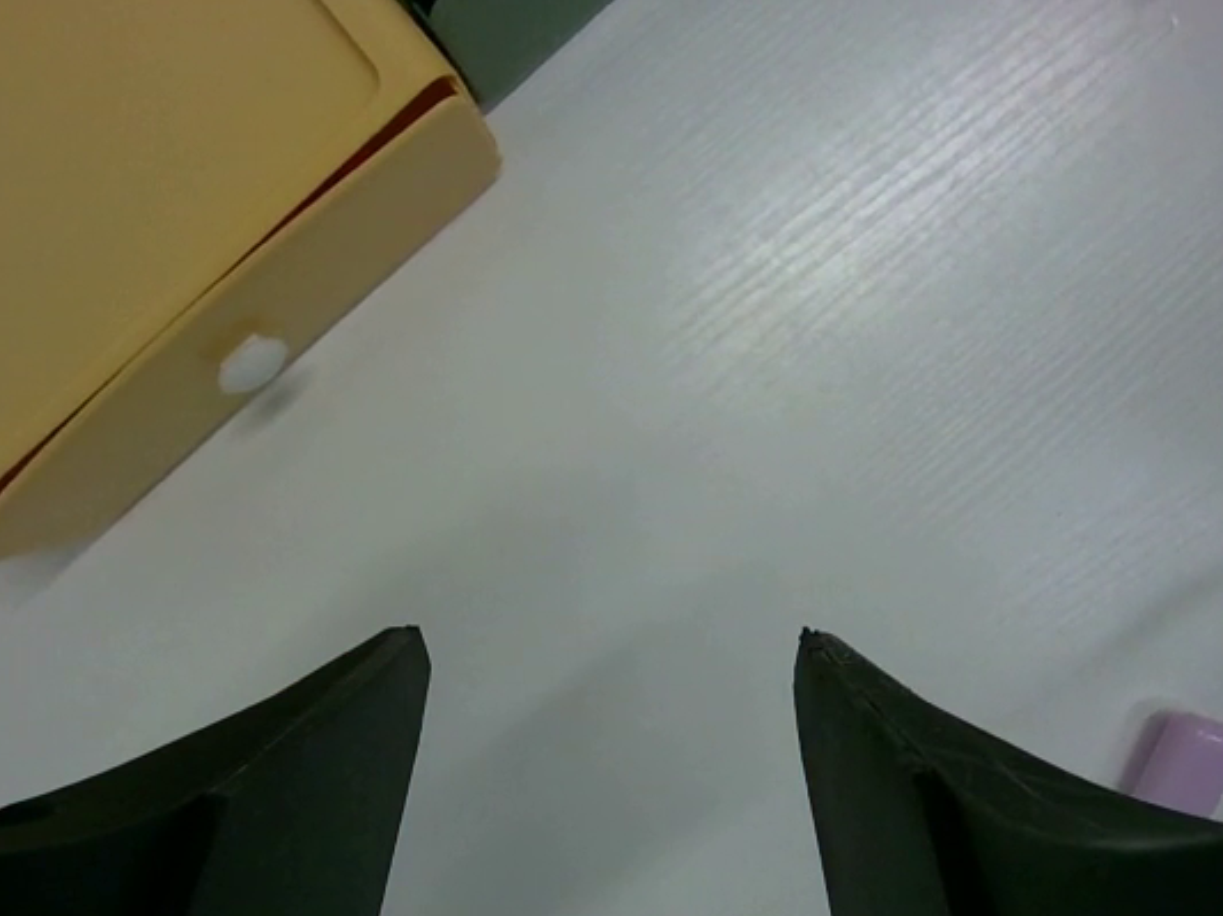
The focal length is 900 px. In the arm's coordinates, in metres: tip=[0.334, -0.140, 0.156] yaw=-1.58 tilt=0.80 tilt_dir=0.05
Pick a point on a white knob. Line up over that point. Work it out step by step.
White knob: at (258, 359)
Where the gripper would land: (644, 561)
Offset right in the picture ≈ -0.103 m
Offset up in the picture ≈ 0.061 m
Picture right, in the arm's axes = (cos(yaw), sin(yaw)) = (cos(-1.58), sin(-1.58)) = (-0.009, -1.000)
Picture up, in the arm's axes = (-sin(yaw), cos(yaw)) = (1.000, -0.009)
Move = offset right × picture right + offset up × picture up = -0.103 × (-0.009, -1.000) + 0.061 × (1.000, -0.009) = (0.062, 0.102) m
New position = tip + move = (0.334, -0.140) + (0.062, 0.102) = (0.396, -0.038) m
Distance to move = √(0.062² + 0.102²) = 0.119 m
Lined up before moving (within 0.02 m)? 0.119 ≥ 0.02, so no
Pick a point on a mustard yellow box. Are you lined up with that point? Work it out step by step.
Mustard yellow box: at (161, 180)
Where the gripper would land: (644, 561)
Offset right in the picture ≈ -0.110 m
Offset up in the picture ≈ 0.100 m
Picture right, in the arm's axes = (cos(yaw), sin(yaw)) = (cos(-1.58), sin(-1.58)) = (-0.009, -1.000)
Picture up, in the arm's axes = (-sin(yaw), cos(yaw)) = (1.000, -0.009)
Move = offset right × picture right + offset up × picture up = -0.110 × (-0.009, -1.000) + 0.100 × (1.000, -0.009) = (0.101, 0.109) m
New position = tip + move = (0.334, -0.140) + (0.101, 0.109) = (0.435, -0.031) m
Distance to move = √(0.101² + 0.109²) = 0.149 m
Lined up (within 0.02 m)? 0.149 ≥ 0.02, so no
